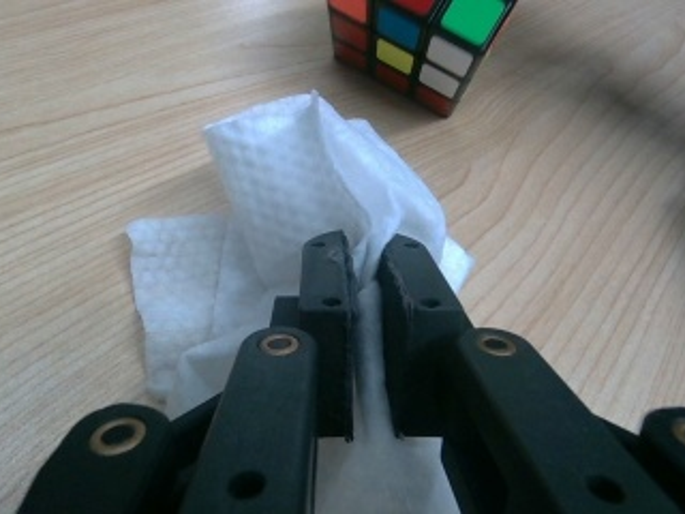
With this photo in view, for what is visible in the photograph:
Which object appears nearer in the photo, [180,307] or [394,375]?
[394,375]

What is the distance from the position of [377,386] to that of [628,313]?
4.51 inches

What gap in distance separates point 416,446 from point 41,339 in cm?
8.3

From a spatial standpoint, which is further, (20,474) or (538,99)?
(538,99)

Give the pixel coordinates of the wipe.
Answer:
(292,183)

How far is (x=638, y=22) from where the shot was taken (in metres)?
0.32

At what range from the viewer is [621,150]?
0.22 meters

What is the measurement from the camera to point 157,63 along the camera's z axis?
16.2 cm

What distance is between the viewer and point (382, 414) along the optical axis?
82 mm

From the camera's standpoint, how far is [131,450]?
5.2 cm

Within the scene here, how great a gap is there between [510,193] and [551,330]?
5.7cm

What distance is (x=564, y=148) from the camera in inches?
8.08

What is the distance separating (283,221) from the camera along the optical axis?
3.92 inches

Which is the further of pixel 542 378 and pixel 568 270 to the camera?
pixel 568 270

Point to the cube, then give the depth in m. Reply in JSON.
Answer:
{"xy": [420, 41], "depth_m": 0.158}

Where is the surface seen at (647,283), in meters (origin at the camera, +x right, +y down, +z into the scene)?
(0.108, 0.009, 0.169)

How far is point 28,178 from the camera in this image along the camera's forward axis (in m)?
0.12

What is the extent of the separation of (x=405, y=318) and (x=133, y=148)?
0.10 meters

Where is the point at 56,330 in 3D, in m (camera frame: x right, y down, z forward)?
(-0.065, 0.017, 0.101)
